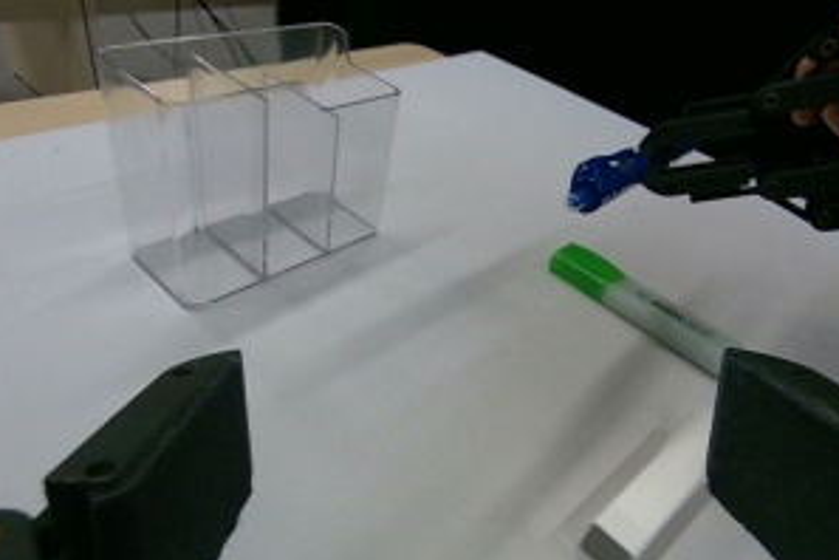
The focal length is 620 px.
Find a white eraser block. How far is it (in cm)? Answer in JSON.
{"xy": [651, 502], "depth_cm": 22.9}
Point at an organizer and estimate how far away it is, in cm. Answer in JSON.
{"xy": [250, 123], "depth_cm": 25.2}
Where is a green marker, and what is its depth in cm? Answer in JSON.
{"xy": [580, 264], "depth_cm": 35.7}
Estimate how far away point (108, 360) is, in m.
0.259
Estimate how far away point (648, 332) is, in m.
0.338
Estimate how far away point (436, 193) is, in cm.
41.5
